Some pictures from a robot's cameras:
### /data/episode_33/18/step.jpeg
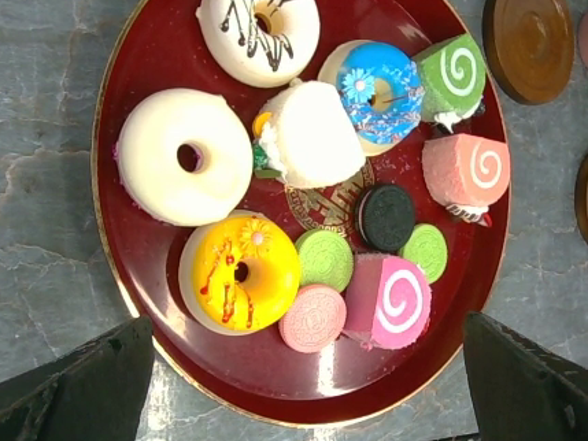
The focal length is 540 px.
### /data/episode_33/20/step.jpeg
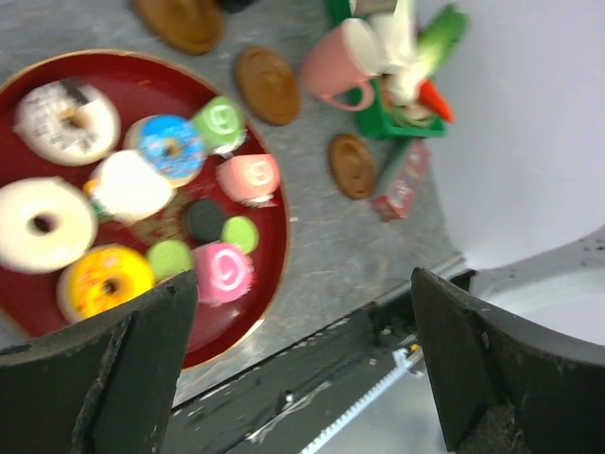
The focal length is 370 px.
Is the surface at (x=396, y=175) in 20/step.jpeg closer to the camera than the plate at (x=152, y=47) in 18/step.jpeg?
nope
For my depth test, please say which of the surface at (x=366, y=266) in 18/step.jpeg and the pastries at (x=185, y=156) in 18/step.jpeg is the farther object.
the surface at (x=366, y=266) in 18/step.jpeg
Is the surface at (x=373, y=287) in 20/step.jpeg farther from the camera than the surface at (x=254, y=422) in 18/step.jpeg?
yep
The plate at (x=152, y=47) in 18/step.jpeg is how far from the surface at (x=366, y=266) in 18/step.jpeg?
approx. 177 millimeters
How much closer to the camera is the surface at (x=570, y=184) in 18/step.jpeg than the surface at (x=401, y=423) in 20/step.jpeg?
82 millimeters
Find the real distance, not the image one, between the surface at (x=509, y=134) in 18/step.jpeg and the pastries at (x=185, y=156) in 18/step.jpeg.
approx. 287 millimeters
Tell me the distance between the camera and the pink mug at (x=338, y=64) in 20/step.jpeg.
approx. 504 millimeters
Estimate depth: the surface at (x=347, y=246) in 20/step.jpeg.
approx. 567 millimeters
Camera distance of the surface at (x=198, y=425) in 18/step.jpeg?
approx. 305 millimeters
